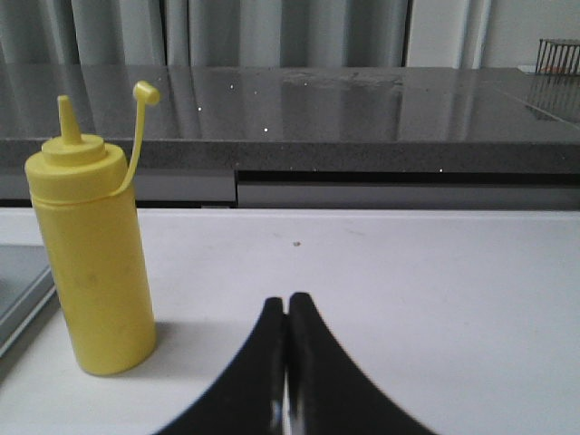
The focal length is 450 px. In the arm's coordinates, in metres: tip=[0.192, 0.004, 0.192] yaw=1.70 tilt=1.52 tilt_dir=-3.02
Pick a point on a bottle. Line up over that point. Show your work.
Bottle: at (93, 263)
Going straight down, the gripper lands: below the image
Error right in the image: about -0.133 m
Error up in the image: about 0.164 m
Image right, in the arm's axes = (cos(yaw), sin(yaw)) = (cos(1.70), sin(1.70)) = (-0.129, 0.992)
Image up, in the arm's axes = (-sin(yaw), cos(yaw)) = (-0.992, -0.129)
Move = error right * image right + error up * image up = -0.133 * (-0.129, 0.992) + 0.164 * (-0.992, -0.129) = (-0.146, -0.153) m
Target = tip + move = (0.192, 0.004) + (-0.146, -0.153) = (0.046, -0.149) m
Distance to move = sqrt((-0.146)^2 + (-0.153)^2) = 0.211 m
Lined up before the move (within 0.02 m)? 0.211 >= 0.02, so no
